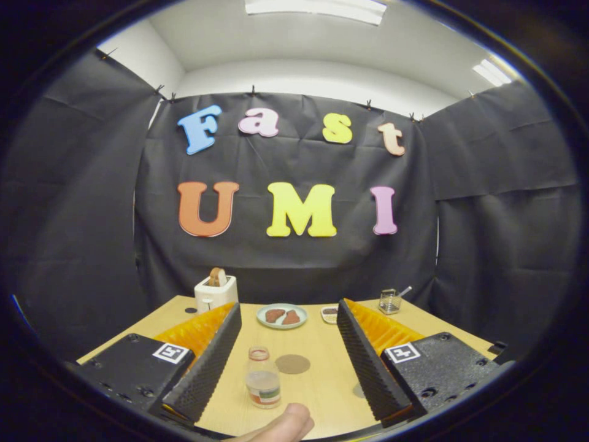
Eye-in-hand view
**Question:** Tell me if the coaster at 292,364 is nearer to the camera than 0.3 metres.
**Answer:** No.

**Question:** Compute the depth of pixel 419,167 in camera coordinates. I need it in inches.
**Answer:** 44.0 inches.

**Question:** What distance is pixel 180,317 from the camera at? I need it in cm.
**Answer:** 59.2 centimetres.

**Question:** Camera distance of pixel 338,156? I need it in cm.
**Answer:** 106.1 centimetres.

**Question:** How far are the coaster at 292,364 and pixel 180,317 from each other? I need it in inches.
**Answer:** 18.8 inches.

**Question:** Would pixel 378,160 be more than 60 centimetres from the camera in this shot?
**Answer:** Yes.

